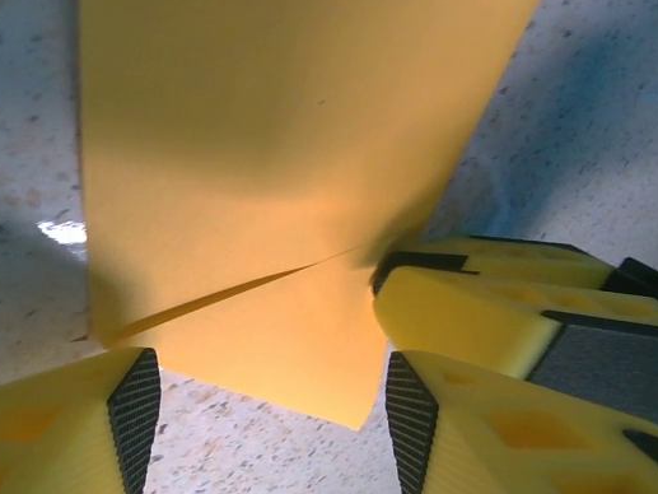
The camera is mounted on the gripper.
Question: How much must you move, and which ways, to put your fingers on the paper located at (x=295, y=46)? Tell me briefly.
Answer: Approximately 0.4 centimeters right, 5.6 centimeters up and 2.1 centimeters forward.

